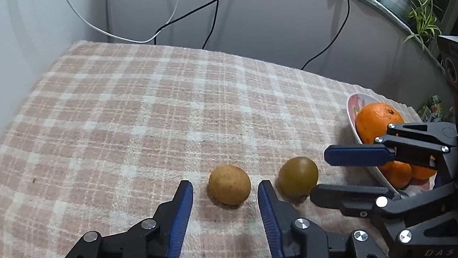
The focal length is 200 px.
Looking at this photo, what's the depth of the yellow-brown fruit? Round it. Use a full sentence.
By my estimate, the yellow-brown fruit is 13 cm from the camera.
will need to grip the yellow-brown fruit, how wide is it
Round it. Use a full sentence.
The true width of the yellow-brown fruit is 3 cm.
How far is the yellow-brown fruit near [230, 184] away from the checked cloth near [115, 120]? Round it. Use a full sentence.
As the crow flies, the yellow-brown fruit to the checked cloth is 11 cm.
